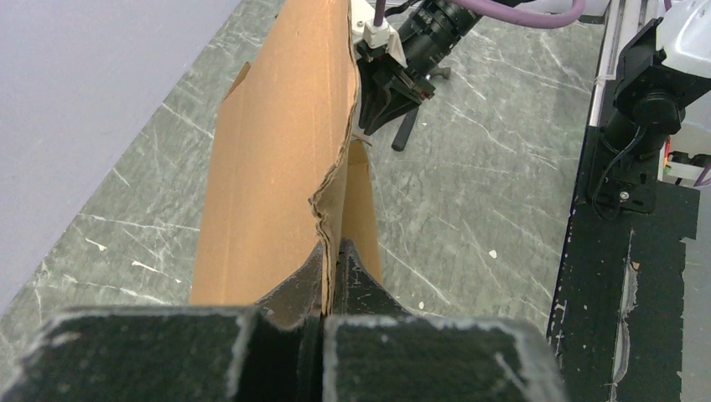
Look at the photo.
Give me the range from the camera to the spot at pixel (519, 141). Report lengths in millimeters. 499
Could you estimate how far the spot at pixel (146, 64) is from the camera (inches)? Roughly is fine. 25
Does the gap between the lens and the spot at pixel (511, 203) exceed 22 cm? yep
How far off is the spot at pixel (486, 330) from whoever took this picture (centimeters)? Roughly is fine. 3
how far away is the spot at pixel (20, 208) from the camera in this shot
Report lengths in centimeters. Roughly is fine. 53
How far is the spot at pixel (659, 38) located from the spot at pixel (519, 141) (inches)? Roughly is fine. 7
